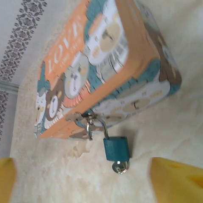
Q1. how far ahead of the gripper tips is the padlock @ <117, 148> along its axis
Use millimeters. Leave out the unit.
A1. 63

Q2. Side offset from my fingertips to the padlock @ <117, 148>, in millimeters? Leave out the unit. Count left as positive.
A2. -35

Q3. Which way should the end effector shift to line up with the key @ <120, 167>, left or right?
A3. right

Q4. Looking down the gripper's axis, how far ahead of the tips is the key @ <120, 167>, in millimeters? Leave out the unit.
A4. 61

